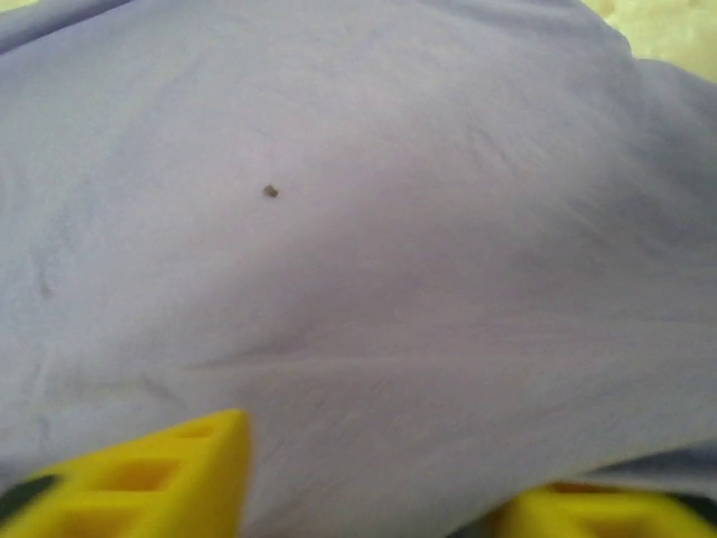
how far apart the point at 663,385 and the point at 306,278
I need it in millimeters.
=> approx. 151 millimeters
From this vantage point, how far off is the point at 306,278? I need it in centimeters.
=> approx. 21.0 centimeters
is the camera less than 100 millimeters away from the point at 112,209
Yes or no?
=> no
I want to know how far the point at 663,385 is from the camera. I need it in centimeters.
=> approx. 16.2 centimeters
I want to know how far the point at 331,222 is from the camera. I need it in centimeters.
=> approx. 22.5 centimeters
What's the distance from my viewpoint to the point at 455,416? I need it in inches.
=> approx. 6.6 inches
